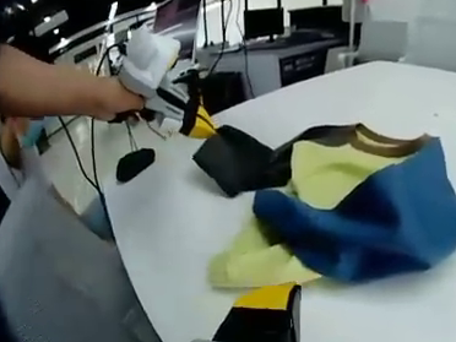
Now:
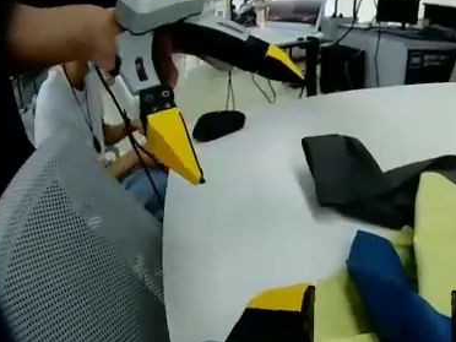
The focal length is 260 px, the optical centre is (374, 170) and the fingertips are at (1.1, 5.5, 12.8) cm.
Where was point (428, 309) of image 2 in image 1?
[312, 211]
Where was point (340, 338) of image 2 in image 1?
[258, 252]
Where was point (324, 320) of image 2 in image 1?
[242, 248]
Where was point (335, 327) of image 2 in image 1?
[252, 247]
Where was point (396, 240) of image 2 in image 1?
[285, 190]
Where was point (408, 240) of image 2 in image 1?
[293, 189]
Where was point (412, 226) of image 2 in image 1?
[292, 179]
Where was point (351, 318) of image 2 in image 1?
[264, 239]
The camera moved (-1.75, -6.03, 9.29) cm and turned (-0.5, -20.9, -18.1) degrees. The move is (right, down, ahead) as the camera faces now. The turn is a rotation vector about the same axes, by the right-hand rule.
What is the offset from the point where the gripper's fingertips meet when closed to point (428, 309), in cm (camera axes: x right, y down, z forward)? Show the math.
Same point in image 1: (312, 211)
Lens distortion: too large to triangulate
Depth ~ 13.4 cm
Right of the camera ~ 3.1 cm
Down from the camera ~ 8.1 cm
Offset = (right, down, depth) - fingertips = (3.1, 8.1, 13.4) - (1.1, 5.5, 12.8) = (2.0, 2.6, 0.6) cm
If I closed now, would that point be between the fingertips? no
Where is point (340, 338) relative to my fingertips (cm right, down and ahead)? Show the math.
Same point in image 1: (258, 252)
Lens distortion: too large to triangulate
Depth ~ 14.1 cm
Right of the camera ~ -2.2 cm
Down from the camera ~ 10.8 cm
Offset = (right, down, depth) - fingertips = (-2.2, 10.8, 14.1) - (1.1, 5.5, 12.8) = (-3.3, 5.3, 1.3) cm
If I closed now, would that point be between the fingertips? no
